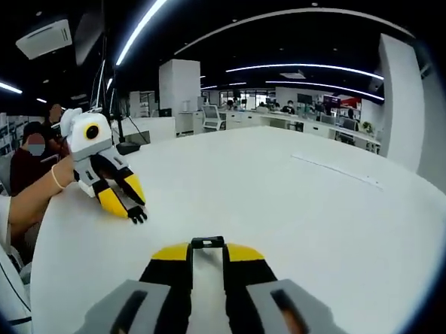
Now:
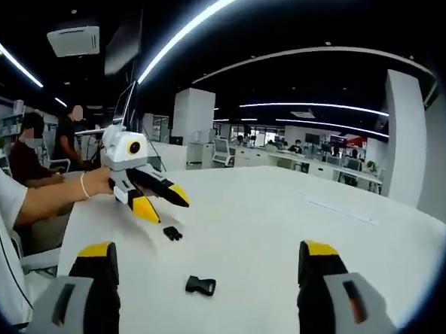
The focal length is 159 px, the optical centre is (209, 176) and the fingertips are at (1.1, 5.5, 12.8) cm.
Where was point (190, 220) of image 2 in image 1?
[161, 195]
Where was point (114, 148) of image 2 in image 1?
[71, 137]
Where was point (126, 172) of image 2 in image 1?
[90, 159]
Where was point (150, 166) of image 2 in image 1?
[114, 149]
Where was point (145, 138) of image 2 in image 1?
[105, 120]
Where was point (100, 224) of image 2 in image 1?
[75, 216]
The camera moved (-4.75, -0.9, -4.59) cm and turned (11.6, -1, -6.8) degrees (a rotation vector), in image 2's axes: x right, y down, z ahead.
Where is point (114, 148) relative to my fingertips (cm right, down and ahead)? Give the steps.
Match in image 1: (71, 137)
Lens distortion: too large to triangulate
Depth ≈ 24.4 cm
Right of the camera ≈ -16.9 cm
Down from the camera ≈ -5.0 cm
From the fingertips = (right, down, depth) - fingertips = (-16.9, -5.0, 24.4) - (1.1, 5.5, 12.8) = (-18.0, -10.5, 11.6) cm
Between the fingers? no
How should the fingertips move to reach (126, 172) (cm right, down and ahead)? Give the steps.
Match in image 1: (90, 159)
Lens distortion: too large to triangulate
Depth ≈ 26.6 cm
Right of the camera ≈ -15.3 cm
Down from the camera ≈ -0.7 cm
From the fingertips = (right, down, depth) - fingertips = (-15.3, -0.7, 26.6) - (1.1, 5.5, 12.8) = (-16.4, -6.2, 13.8) cm
Between the fingers? no
